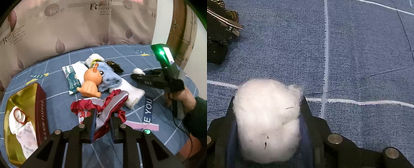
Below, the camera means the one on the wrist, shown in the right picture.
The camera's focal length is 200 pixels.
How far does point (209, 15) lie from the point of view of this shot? Roughly 127 millimetres.
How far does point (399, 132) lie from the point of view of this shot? Roughly 129 millimetres.
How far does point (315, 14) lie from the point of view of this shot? Roughly 178 millimetres.
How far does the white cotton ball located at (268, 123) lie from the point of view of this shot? Roughly 92 millimetres.
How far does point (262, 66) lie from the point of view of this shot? Roughly 141 millimetres.
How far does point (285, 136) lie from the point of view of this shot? Roughly 93 millimetres.
